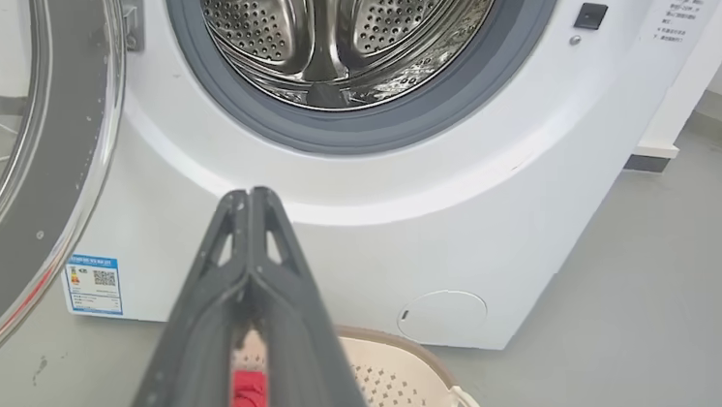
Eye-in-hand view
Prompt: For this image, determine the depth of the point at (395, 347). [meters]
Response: about 0.551 meters

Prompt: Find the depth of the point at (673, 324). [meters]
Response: about 0.916 meters

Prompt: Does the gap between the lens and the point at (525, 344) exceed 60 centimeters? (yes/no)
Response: yes

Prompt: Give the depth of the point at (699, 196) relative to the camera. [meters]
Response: about 1.306 meters

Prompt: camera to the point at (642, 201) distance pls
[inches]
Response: about 48.4 inches

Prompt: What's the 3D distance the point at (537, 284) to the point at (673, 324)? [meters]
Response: about 0.409 meters

